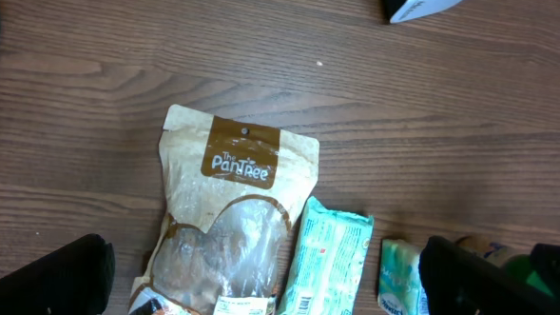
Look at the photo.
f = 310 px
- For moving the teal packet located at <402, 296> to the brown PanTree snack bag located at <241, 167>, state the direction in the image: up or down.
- Up
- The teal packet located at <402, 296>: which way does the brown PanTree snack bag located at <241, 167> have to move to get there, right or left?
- Right
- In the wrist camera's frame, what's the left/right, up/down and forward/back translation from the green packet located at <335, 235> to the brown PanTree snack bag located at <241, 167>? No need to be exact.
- Left: 91 millimetres, up: 69 millimetres, back: 17 millimetres
